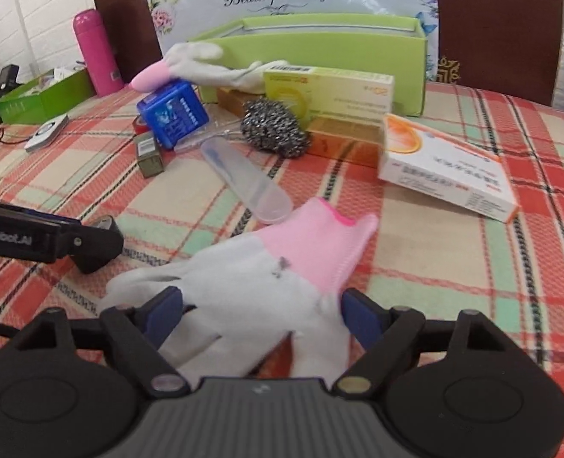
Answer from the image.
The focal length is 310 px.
please estimate depth for the pink cuff @ (x=314, y=245)
Report lengths in mm. Answer in a sentence.
I'd estimate 190 mm.
please estimate depth for the spot at (x=57, y=9)
Report lengths in mm. Answer in a sentence.
I'd estimate 495 mm.
please estimate depth for the spot at (x=169, y=215)
Report lengths in mm. Answer in a sentence.
I'd estimate 235 mm.
